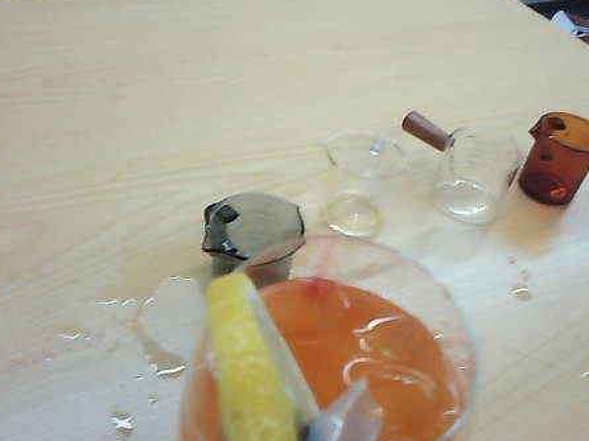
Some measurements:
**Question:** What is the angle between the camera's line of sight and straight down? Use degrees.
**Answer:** about 47 deg

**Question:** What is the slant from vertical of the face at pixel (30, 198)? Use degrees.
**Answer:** about 90 deg

